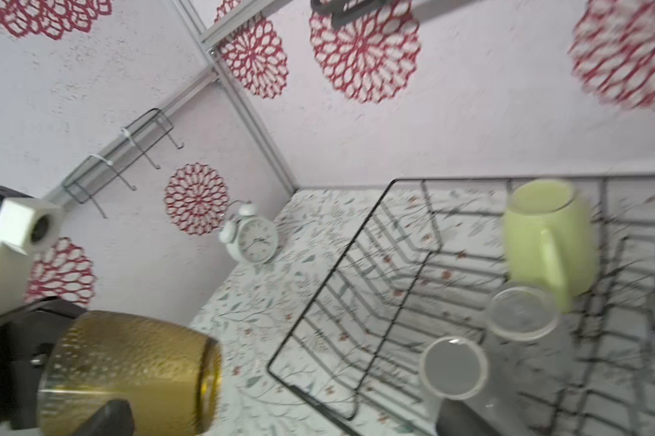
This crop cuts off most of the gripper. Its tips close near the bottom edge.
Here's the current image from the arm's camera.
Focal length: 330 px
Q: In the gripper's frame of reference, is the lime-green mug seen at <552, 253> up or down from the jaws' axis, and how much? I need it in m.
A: 0.069 down
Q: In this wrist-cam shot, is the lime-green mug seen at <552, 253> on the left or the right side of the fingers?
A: right
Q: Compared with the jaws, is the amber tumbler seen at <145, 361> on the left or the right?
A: left
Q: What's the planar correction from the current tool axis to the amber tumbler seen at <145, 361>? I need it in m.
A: 0.075 left / 0.044 down
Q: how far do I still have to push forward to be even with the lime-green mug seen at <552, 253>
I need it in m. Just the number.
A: 0.215
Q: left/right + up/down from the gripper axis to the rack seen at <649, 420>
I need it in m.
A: 0.311 right / 0.171 down
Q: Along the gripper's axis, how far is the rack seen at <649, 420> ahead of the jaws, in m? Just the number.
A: 0.125
